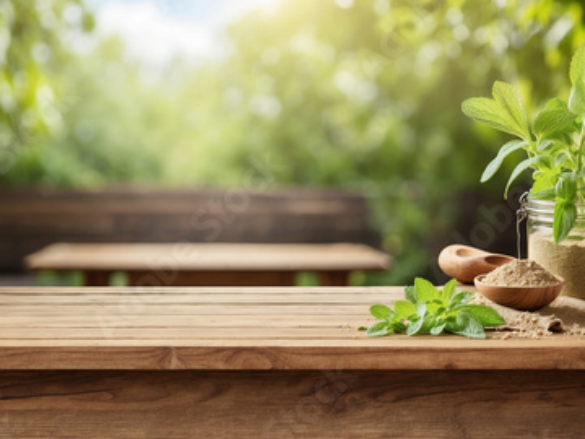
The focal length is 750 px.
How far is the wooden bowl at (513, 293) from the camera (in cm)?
104.9
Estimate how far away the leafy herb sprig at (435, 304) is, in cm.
97.2
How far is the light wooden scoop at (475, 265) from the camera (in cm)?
132.8
